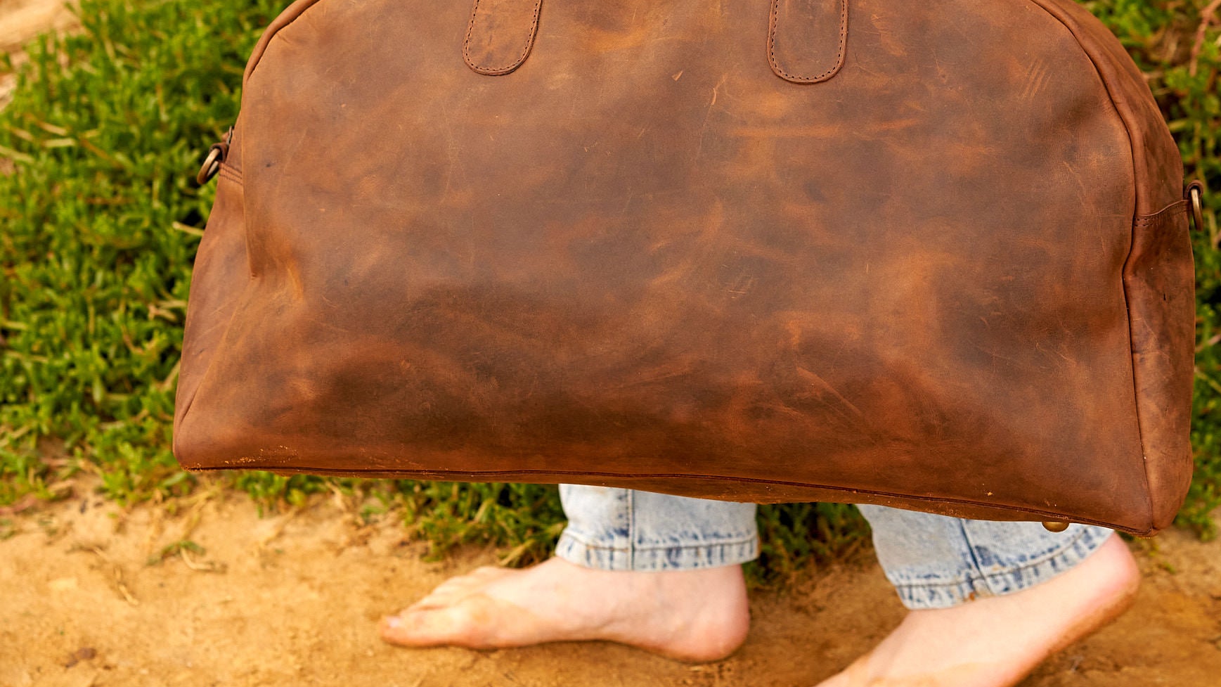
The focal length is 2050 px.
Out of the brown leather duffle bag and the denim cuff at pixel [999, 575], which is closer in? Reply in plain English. Looking at the brown leather duffle bag and the denim cuff at pixel [999, 575], the camera sits closer to the brown leather duffle bag.
